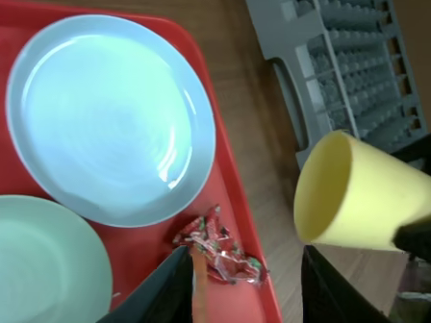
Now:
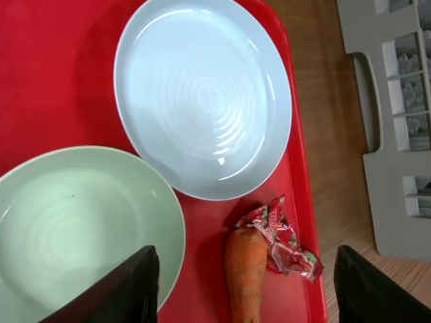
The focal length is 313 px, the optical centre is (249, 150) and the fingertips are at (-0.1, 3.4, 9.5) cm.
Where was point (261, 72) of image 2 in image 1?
[178, 89]
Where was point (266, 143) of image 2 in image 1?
[193, 159]
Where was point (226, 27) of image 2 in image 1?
[135, 50]
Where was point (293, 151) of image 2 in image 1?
[223, 161]
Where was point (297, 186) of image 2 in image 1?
[232, 193]
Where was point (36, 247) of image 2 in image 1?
out of view
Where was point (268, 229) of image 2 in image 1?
[209, 241]
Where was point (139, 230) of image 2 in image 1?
[62, 276]
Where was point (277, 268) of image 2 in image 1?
[222, 278]
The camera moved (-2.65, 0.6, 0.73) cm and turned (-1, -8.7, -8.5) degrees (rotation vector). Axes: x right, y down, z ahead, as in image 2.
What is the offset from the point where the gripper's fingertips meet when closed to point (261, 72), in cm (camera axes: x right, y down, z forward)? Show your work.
In image 1: (178, 89)
Lens distortion: small
Without the rotation = (178, 89) rotated by (1, 8.7, 8.5) degrees = (236, 78)
Shift in x = 236 − 261 = -25 px
Pixels from centre = 236 − 249 = -13 px
Depth = (focal length × move right − pixels from centre × move ahead) / shift = (313 × (-2.65) − (-13) × 0.73) / (-25) = (-829.45 − (-9.49)) / (-25) = -819.96 / (-25) = 32.8 cm
Right of the camera = (x − centre x) × depth / focal length = (261 − 249) × 32.8 / 313 = 1.3 cm
Down from the camera = (y − centre y) × depth / focal length = (72 − 150) × 32.8 / 313 = -8.2 cm
Offset = (right, down, depth) − fingertips = (1.3, -8.2, 32.8) − (-0.1, 3.4, 9.5) = (1.4, -11.6, 23.3) cm
If I closed now, would that point be between the fingertips? no
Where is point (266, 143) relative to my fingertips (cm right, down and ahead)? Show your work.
In image 1: (193, 159)
Lens distortion: small
Without the rotation = (193, 159) rotated by (1, 8.7, 8.5) degrees = (241, 149)
Shift in x = 241 − 266 = -25 px
Pixels from centre = 241 − 249 = -8 px
Depth = (focal length × move right − pixels from centre × move ahead) / shift = (313 × (-2.65) − (-8) × 0.73) / (-25) = (-829.45 − (-5.84)) / (-25) = -823.61 / (-25) = 32.9 cm
Right of the camera = (x − centre x) × depth / focal length = (266 − 249) × 32.9 / 313 = 1.8 cm
Down from the camera = (y − centre y) × depth / focal length = (143 − 150) × 32.9 / 313 = -0.7 cm
Offset = (right, down, depth) − fingertips = (1.8, -0.7, 32.9) − (-0.1, 3.4, 9.5) = (1.9, -4.1, 23.4) cm
If I closed now, would that point be between the fingertips? no
